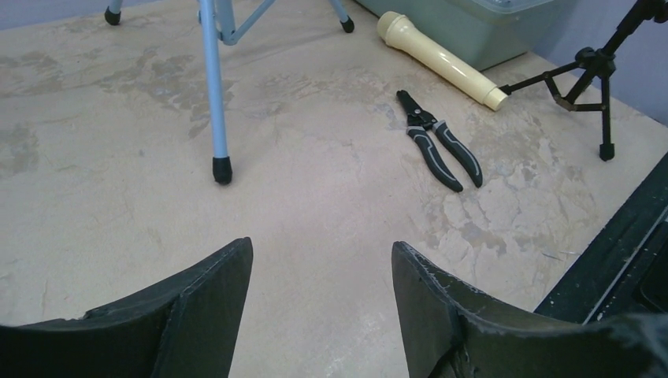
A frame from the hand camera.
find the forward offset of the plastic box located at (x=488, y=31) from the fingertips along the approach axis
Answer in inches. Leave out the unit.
15.2
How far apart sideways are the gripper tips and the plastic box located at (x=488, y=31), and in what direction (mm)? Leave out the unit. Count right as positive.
210
